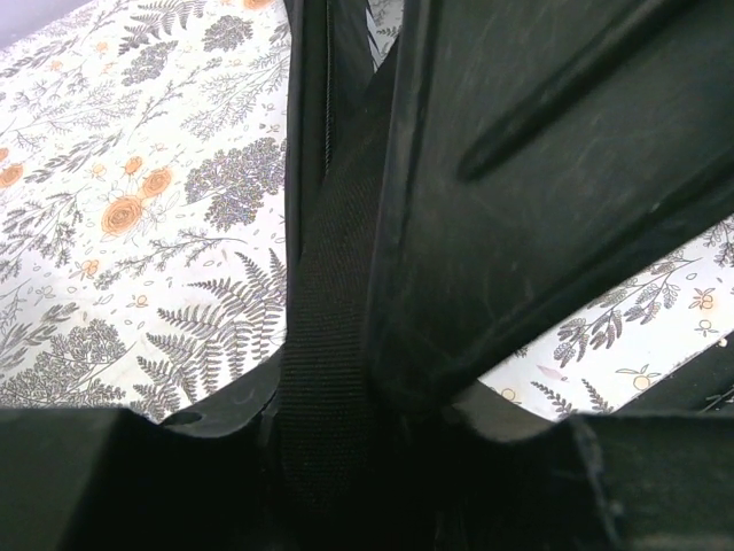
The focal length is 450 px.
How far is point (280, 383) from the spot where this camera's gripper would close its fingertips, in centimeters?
5.8

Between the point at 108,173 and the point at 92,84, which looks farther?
the point at 92,84

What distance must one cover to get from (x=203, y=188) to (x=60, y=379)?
0.598 feet

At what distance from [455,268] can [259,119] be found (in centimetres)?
38.5

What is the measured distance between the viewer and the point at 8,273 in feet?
1.258

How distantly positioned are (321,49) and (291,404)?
98mm

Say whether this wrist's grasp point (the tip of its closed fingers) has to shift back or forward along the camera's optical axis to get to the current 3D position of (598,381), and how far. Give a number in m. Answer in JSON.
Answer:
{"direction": "forward", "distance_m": 0.104}

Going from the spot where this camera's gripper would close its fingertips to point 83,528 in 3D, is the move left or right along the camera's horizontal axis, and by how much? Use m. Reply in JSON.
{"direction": "left", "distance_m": 0.020}

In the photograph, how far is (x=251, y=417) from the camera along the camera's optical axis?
7.5 cm

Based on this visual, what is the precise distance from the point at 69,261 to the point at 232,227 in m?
0.149

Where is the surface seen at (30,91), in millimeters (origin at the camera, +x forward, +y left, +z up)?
(500, 383, 213)

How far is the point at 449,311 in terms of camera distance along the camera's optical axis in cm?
6.4

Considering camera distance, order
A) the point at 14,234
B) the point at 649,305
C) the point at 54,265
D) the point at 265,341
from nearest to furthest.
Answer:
the point at 649,305, the point at 265,341, the point at 54,265, the point at 14,234

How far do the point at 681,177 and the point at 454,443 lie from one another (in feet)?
0.167

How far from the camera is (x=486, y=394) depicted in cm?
9.1

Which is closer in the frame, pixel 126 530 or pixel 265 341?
pixel 126 530

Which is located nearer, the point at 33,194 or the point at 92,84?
the point at 33,194

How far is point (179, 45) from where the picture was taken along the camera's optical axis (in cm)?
47.8

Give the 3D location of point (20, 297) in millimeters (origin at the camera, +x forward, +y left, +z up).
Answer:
(369, 291, -15)

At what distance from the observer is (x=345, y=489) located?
0.281 feet

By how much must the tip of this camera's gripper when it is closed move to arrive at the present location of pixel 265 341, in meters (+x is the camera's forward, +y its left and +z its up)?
(0.157, 0.069, -0.023)

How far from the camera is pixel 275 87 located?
416mm

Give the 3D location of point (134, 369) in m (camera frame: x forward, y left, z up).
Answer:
(0.318, 0.168, -0.064)

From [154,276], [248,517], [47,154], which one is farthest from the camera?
[47,154]

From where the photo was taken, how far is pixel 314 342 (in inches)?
3.45

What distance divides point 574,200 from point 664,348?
0.250m

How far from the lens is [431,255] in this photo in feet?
0.209
